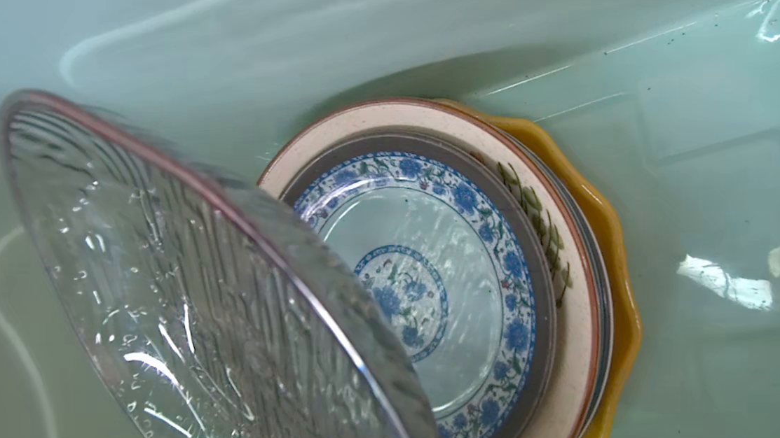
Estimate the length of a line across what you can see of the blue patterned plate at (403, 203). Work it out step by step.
Actual size ≈ 13.5 cm
Edges: (360, 137), (534, 409)
Size in the image = √((534 − 360)² + (409 − 137)²) = 323 px
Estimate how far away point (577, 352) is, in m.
0.183
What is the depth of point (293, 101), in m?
0.215
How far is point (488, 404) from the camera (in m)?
0.211
